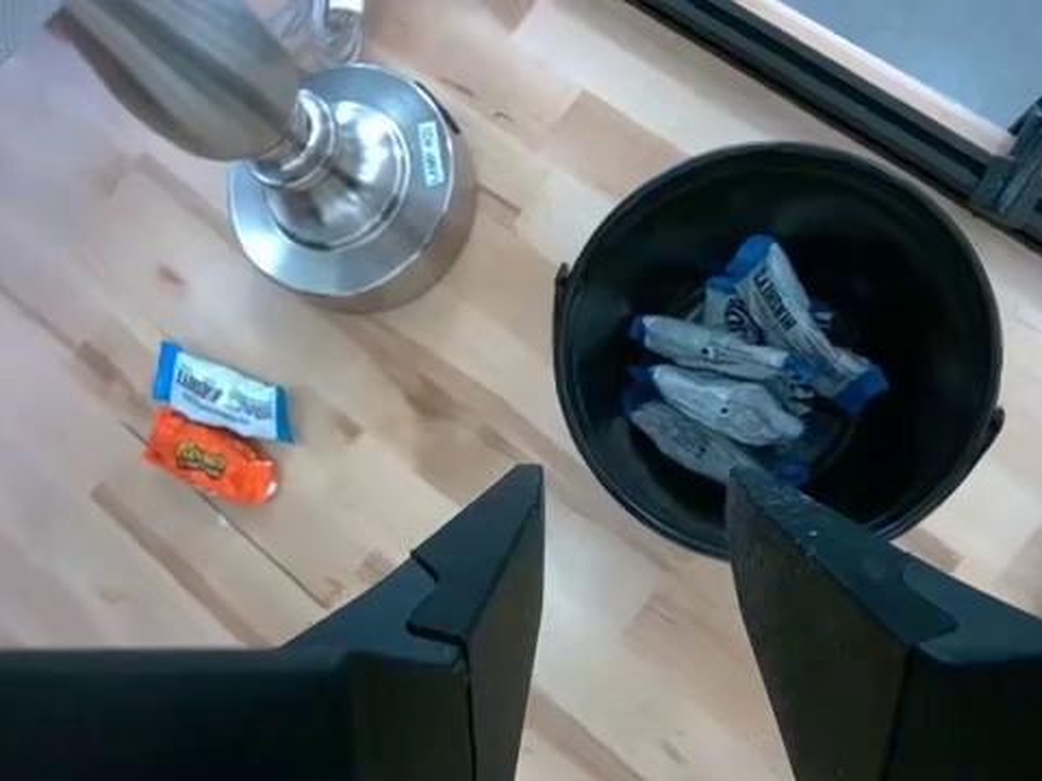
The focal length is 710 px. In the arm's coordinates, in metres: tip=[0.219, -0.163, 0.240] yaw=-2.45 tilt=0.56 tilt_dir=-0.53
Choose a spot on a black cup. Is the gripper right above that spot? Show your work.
Black cup: at (778, 348)
Spot straight below the gripper: (712, 504)
Offset right in the picture ≈ 0.032 m
Offset up in the picture ≈ 0.068 m
Picture right, in the arm's axes = (cos(yaw), sin(yaw)) = (cos(-2.45), sin(-2.45)) = (-0.770, -0.638)
Picture up, in the arm's axes = (-sin(yaw), cos(yaw)) = (0.638, -0.770)
Move = offset right * picture right + offset up * picture up = 0.032 * (-0.770, -0.638) + 0.068 * (0.638, -0.770) = (0.019, -0.073) m
Target = tip + move = (0.219, -0.163) + (0.019, -0.073) = (0.238, -0.236) m
Distance to move = sqrt(0.019^2 + (-0.073)^2) = 0.075 m
Lined up (within 0.02 m)? 0.075 >= 0.02, so no
